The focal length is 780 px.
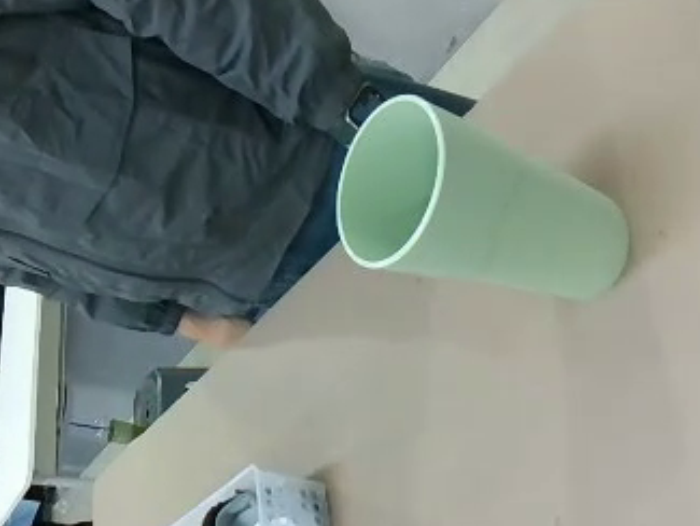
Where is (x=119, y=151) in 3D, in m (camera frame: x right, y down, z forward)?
(-0.200, -0.101, 0.660)

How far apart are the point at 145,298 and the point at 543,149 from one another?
482mm

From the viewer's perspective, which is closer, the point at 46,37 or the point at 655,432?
the point at 655,432

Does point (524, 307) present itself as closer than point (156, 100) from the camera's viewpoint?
Yes

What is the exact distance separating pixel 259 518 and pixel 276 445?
15.2 cm

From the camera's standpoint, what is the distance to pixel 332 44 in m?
0.639

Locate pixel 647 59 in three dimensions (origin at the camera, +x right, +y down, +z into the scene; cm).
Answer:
(19.0, -13.0, 45.9)

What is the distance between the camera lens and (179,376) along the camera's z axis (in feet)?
7.592

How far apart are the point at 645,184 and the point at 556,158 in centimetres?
8.0

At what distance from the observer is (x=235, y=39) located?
0.605m

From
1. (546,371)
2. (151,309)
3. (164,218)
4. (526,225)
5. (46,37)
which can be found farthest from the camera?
(151,309)

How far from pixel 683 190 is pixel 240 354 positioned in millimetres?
558

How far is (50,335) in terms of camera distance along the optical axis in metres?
1.907

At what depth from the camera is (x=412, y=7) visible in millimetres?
2213

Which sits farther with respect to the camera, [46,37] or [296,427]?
[296,427]

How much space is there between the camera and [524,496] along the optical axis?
476 mm

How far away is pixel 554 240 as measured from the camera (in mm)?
407

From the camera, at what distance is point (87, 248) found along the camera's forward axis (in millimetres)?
716

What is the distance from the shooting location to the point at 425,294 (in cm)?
60.3

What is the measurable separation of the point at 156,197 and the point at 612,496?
47.2 centimetres

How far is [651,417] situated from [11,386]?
6.585ft

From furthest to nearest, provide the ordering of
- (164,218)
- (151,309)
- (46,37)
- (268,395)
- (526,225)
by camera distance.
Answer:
(151,309) > (268,395) > (164,218) > (46,37) > (526,225)

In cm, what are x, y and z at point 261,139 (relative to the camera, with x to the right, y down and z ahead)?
(-8.1, -11.8, 72.4)
